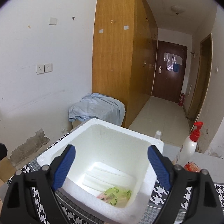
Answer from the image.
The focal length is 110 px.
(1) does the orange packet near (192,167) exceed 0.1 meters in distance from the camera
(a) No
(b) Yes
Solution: b
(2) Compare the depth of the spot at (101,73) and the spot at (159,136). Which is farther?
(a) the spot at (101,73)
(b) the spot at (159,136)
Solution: a
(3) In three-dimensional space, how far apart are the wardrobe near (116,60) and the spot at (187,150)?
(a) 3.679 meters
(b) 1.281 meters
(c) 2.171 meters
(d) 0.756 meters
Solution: b
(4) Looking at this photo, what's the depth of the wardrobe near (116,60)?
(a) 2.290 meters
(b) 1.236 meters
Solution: b
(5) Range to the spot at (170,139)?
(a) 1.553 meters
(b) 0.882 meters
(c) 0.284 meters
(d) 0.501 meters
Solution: a
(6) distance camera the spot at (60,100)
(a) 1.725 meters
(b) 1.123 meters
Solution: b
